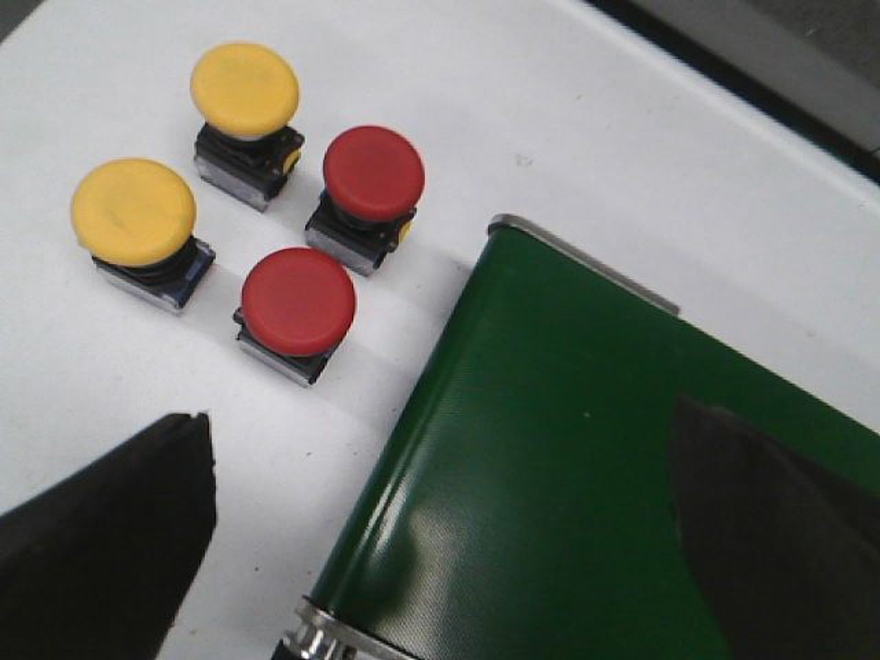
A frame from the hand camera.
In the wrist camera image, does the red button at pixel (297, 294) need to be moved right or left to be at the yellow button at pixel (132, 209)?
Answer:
left
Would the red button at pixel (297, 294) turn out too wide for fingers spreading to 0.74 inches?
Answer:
yes
